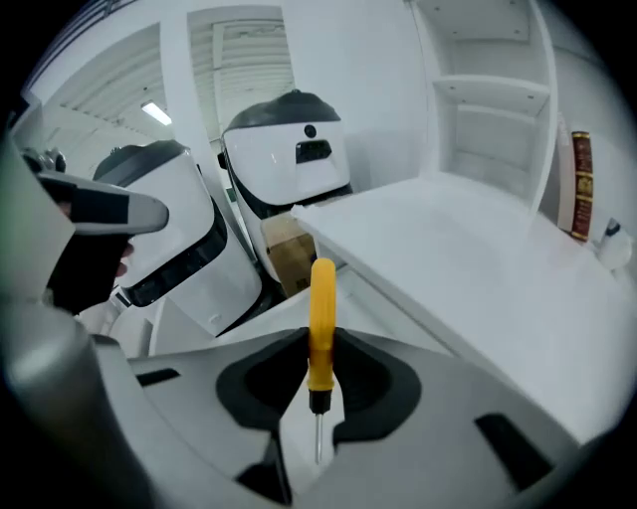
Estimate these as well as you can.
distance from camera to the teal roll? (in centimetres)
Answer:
No teal roll in view
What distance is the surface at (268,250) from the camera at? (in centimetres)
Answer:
Approx. 33.7 centimetres
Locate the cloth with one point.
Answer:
No cloth visible
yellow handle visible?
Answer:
Yes
